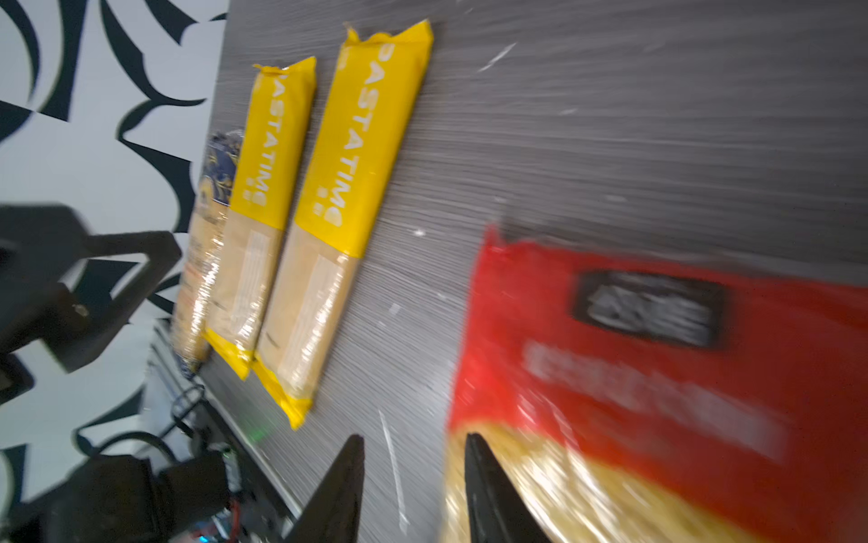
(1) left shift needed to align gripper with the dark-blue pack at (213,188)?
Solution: Yes
